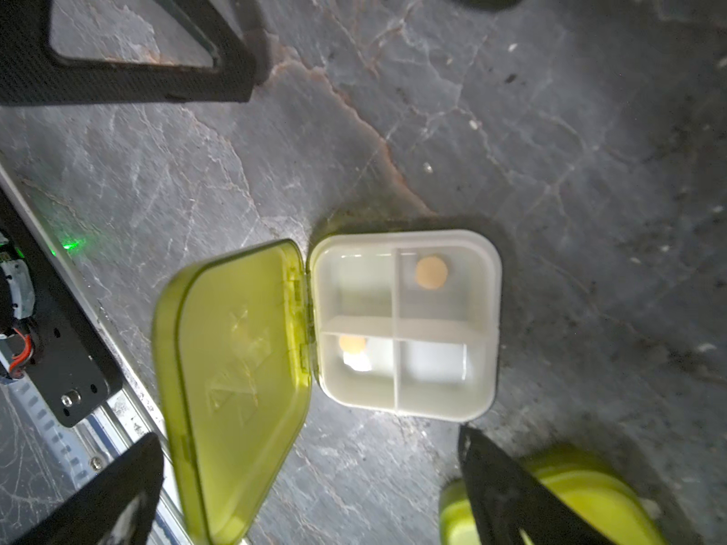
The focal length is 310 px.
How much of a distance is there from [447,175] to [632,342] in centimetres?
8.3

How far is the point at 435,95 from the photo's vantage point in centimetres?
11.2

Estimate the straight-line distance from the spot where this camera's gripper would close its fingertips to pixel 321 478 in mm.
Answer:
84

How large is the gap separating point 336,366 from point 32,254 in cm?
19.8

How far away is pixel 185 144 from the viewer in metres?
0.132

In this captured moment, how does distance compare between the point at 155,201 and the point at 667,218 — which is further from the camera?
the point at 155,201

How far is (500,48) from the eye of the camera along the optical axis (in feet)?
0.348

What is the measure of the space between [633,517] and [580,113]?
4.87 inches

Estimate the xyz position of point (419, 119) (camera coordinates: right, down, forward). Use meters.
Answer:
(0.019, -0.051, 0.114)

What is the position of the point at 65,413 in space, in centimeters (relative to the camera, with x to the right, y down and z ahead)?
(-20.3, 9.0, 18.0)

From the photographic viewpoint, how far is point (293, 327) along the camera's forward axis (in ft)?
0.412

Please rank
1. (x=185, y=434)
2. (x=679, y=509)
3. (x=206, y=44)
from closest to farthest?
(x=185, y=434) < (x=206, y=44) < (x=679, y=509)

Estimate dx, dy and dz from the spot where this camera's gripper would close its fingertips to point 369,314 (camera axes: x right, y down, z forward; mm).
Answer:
(15, -34, 40)

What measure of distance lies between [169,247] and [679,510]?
0.773ft

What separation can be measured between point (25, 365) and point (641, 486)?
33.6 centimetres

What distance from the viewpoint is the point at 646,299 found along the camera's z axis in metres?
0.116

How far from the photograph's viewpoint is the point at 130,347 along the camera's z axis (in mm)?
167

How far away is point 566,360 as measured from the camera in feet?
0.410

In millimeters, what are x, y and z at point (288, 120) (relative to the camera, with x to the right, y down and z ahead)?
(-32, -58, 122)

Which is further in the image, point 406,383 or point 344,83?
point 406,383

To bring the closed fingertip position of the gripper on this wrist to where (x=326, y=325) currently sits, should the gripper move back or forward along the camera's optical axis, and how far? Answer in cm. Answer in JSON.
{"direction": "forward", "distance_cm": 3.7}

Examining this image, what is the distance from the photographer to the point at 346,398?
0.440 feet

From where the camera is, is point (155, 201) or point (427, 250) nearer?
point (427, 250)

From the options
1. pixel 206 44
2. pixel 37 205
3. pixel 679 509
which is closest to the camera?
pixel 206 44

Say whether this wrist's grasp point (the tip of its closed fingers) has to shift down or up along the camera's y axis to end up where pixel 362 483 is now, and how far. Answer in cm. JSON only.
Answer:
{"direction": "down", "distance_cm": 4.9}

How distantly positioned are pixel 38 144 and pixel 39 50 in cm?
13.3

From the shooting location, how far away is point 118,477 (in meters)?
0.066
